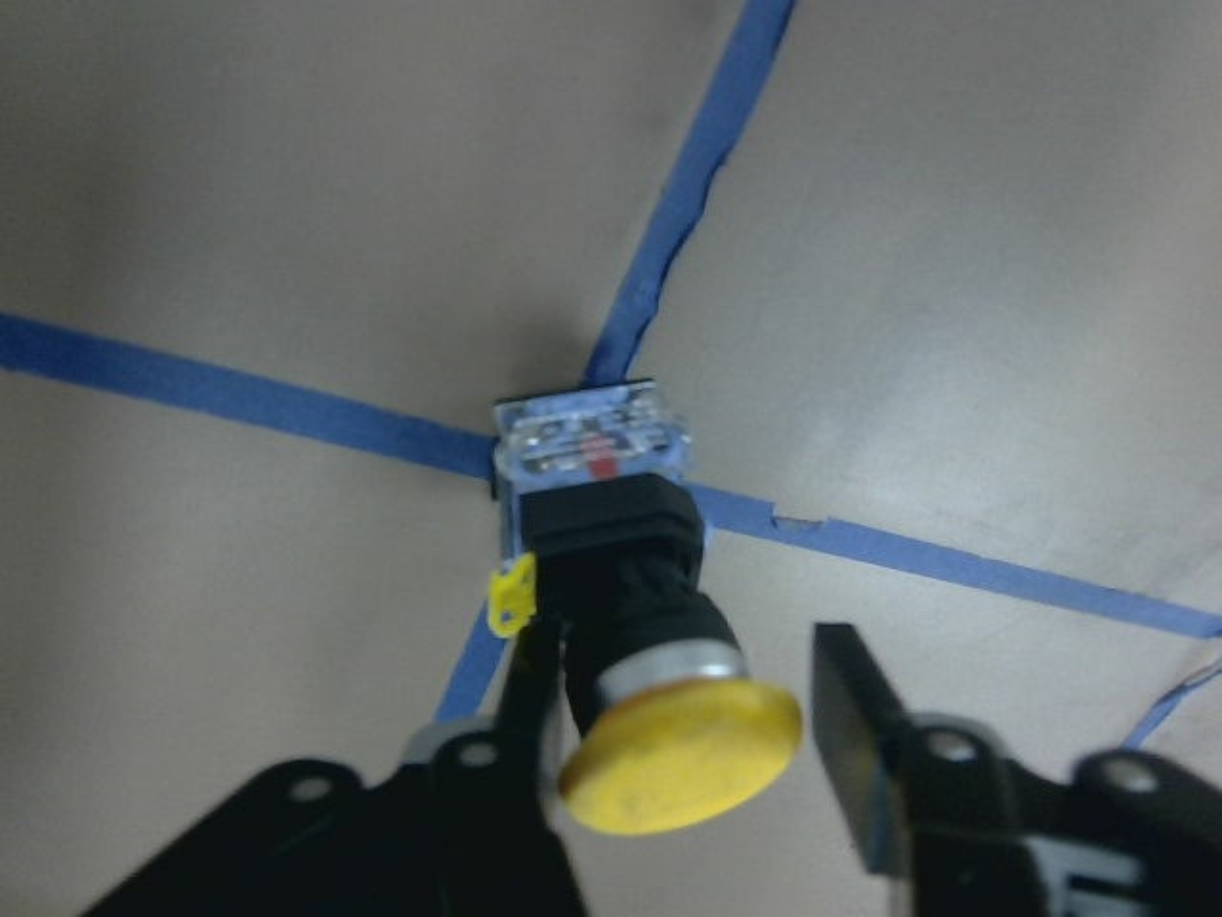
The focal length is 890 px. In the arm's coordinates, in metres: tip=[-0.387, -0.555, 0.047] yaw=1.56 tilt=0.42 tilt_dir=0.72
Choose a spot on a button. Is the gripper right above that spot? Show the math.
Button: pixel (611, 575)
Where the gripper would land: (690, 672)
Gap right in the image ≈ -0.013 m
Gap up in the image ≈ 0.022 m
Image right, in the arm's axes = (cos(yaw), sin(yaw)) = (cos(1.56), sin(1.56)) = (0.011, 1.000)
Image up, in the arm's axes = (-sin(yaw), cos(yaw)) = (-1.000, 0.011)
Move = gap right * image right + gap up * image up = -0.013 * (0.011, 1.000) + 0.022 * (-1.000, 0.011) = (-0.022, -0.013) m
Goal = tip + move = (-0.387, -0.555) + (-0.022, -0.013) = (-0.409, -0.568) m
Length of the move = sqrt((-0.022)^2 + (-0.013)^2) = 0.026 m
Lined up (within 0.02 m)? 0.026 >= 0.02, so no
